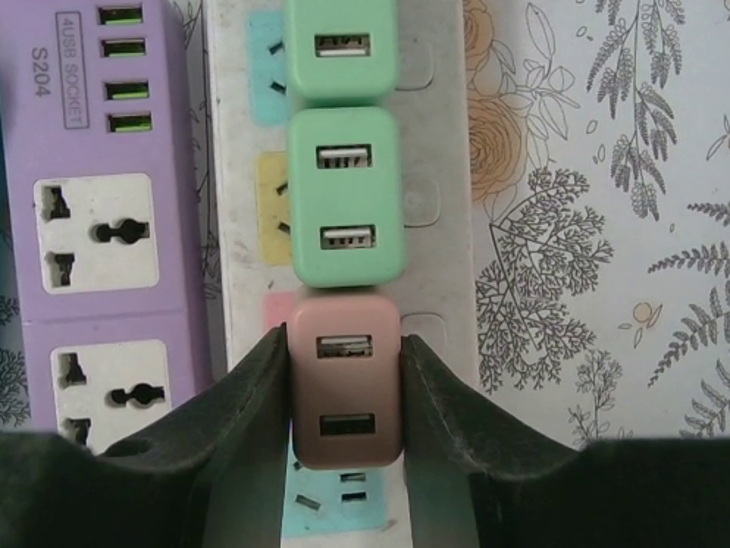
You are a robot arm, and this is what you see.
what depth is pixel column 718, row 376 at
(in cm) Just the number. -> 22.3
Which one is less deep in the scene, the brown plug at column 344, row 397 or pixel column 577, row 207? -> brown plug at column 344, row 397
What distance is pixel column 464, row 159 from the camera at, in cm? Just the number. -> 17.8
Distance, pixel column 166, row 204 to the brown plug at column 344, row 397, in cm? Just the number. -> 8.3
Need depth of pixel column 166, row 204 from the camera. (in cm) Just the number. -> 16.9
